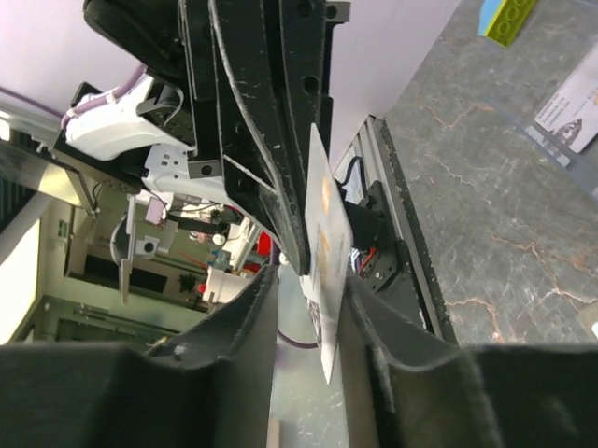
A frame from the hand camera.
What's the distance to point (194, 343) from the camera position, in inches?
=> 3.1 inches
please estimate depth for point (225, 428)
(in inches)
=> 2.4 inches
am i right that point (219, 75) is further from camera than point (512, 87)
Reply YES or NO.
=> NO
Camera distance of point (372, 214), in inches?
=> 23.1 inches
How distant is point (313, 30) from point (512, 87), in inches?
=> 13.4 inches
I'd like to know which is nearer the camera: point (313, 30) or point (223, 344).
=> point (223, 344)
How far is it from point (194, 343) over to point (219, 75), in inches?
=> 5.7 inches
